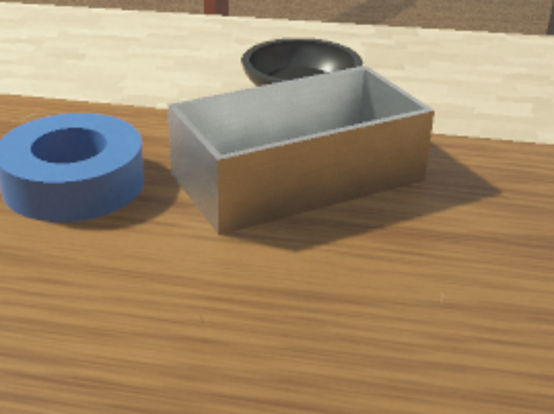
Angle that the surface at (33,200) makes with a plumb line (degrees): 0
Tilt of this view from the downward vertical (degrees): 57
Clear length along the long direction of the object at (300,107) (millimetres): 94
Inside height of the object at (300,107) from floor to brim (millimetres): 32
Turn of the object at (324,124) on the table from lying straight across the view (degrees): 27
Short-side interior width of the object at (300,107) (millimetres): 47
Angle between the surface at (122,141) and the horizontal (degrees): 0
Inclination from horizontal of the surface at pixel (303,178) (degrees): 90
